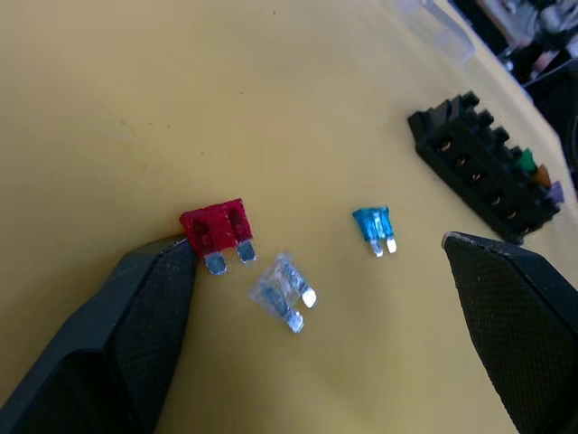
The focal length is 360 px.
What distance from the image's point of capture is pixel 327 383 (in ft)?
0.332

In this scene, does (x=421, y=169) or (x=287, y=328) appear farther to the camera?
(x=421, y=169)

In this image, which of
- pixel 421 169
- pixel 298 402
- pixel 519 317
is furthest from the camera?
pixel 421 169

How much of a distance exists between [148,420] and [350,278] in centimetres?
7.8

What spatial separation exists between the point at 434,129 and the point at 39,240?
0.196 m

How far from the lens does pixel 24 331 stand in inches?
2.69

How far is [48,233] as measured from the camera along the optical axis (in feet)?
0.251

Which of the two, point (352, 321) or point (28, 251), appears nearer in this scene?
point (28, 251)

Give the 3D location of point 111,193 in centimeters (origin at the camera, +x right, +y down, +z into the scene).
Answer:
(-4.4, -0.6, 8.8)

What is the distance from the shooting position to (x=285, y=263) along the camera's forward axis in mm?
111

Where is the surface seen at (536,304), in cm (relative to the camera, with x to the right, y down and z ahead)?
(4.4, 1.6, 6.4)

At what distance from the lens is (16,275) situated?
0.071 metres

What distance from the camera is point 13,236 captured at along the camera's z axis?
7.3 centimetres

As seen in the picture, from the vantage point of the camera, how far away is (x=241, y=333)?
0.310 ft

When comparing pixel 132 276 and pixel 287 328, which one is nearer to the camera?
pixel 132 276

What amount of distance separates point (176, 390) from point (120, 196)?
1.89 inches

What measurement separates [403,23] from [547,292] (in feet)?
1.046

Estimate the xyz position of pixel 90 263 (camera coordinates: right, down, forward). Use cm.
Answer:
(-4.5, 1.1, 8.0)

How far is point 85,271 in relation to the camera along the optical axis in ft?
0.257

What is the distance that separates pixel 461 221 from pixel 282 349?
15.2 cm

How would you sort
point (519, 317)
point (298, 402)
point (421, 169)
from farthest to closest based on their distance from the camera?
1. point (421, 169)
2. point (298, 402)
3. point (519, 317)

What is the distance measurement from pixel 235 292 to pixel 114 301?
3.9 centimetres

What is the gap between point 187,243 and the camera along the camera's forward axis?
93 millimetres
